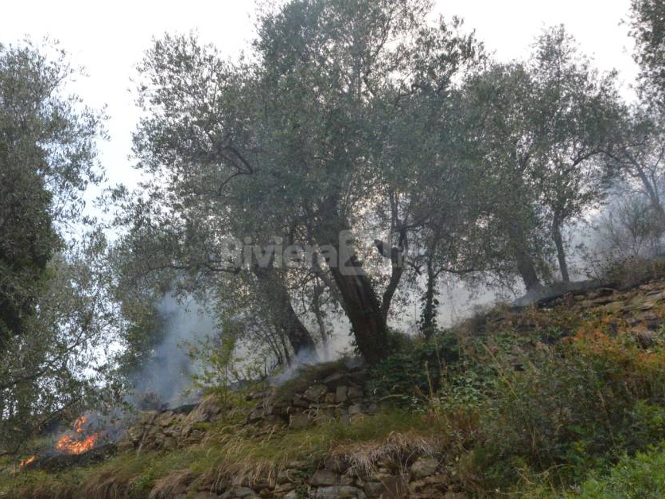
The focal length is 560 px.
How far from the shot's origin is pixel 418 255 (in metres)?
11.5

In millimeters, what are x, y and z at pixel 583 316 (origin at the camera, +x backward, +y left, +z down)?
(-9986, -4400, 1171)

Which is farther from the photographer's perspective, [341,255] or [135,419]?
[135,419]

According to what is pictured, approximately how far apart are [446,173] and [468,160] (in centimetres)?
45

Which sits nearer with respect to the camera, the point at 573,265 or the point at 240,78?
the point at 240,78

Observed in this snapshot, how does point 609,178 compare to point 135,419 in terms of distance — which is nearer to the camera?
point 135,419

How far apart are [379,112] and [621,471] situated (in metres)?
6.88

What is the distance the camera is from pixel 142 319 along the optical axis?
10508mm

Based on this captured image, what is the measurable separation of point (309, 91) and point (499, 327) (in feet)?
19.1

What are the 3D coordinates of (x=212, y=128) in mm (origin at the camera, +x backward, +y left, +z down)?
(-10607, 2266, -2288)

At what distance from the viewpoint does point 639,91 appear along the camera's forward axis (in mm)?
14612

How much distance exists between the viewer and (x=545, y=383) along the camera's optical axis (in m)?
6.14

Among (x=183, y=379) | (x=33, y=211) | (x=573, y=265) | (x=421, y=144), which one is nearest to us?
(x=33, y=211)

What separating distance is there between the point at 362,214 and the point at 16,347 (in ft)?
21.4

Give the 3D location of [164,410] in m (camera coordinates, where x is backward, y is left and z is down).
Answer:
(-12.92, 3.89, 3.71)

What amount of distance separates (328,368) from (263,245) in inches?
105

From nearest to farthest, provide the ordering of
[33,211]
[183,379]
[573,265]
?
[33,211], [573,265], [183,379]

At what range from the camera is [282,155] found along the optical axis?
926 cm

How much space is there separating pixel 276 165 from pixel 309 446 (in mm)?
4436

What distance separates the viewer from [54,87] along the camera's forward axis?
9.34 m

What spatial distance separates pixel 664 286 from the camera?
10.4m

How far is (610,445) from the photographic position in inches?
214

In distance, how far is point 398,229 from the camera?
35.9 feet
